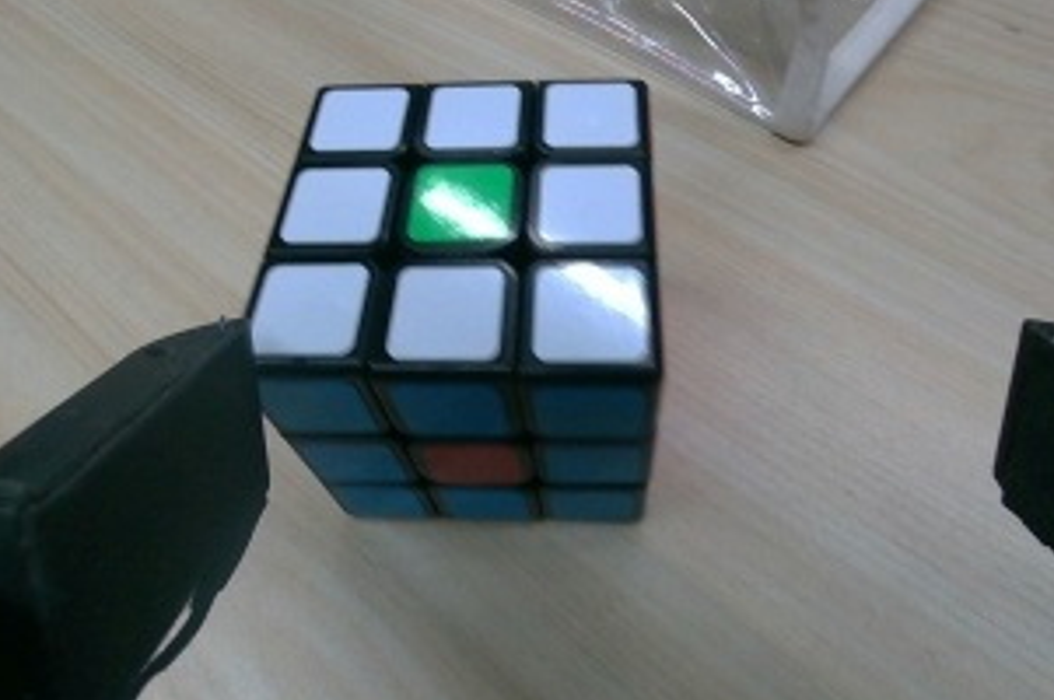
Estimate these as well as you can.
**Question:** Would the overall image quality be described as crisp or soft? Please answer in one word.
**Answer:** Soft

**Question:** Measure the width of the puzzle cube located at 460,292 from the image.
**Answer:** Roughly 2.1 inches

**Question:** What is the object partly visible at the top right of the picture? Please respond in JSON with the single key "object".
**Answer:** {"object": "clear plastic packaging"}

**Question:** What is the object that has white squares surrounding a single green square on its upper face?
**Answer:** It is a puzzle cube.

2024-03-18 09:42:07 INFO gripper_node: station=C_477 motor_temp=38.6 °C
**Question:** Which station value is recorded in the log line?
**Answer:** Station C_477

